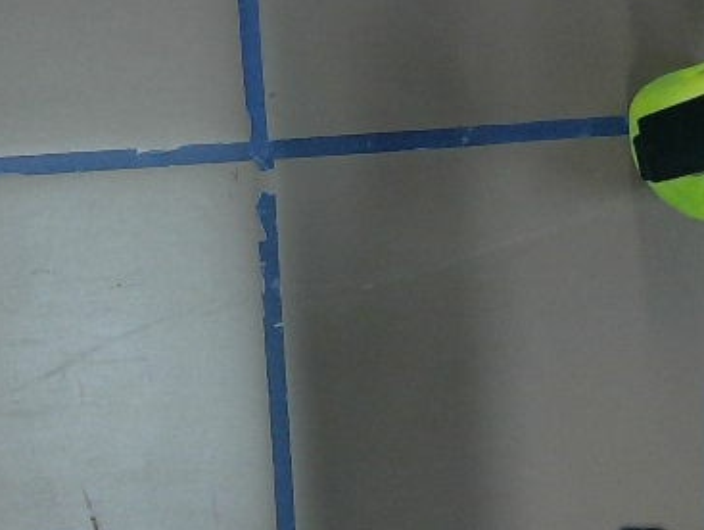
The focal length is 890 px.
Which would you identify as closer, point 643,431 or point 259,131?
point 259,131

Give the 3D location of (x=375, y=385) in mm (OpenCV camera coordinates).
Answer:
(12, 63, 474)

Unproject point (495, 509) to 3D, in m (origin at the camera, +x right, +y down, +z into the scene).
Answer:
(0.077, 0.132, 0.493)

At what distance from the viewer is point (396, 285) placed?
46.5 cm

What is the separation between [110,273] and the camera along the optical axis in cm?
45.0

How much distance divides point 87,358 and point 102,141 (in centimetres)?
11.4

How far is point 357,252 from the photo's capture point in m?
0.46

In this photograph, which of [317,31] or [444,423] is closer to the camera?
[317,31]

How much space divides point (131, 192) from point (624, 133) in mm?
252

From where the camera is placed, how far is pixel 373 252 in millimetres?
461

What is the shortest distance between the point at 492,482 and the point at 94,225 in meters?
0.25

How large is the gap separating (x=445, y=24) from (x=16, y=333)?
0.27m

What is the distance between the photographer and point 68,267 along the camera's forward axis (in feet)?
1.47

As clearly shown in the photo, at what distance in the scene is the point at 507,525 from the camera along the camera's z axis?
0.49 meters

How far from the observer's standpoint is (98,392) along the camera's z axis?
0.46 m

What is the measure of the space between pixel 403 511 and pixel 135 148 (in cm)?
24.0

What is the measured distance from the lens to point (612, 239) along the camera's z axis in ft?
1.54

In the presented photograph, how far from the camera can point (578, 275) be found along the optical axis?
47.3cm

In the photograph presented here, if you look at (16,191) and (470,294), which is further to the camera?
(470,294)

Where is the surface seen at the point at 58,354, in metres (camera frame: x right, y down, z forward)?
(-0.153, 0.047, 0.455)

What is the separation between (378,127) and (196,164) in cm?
9.4
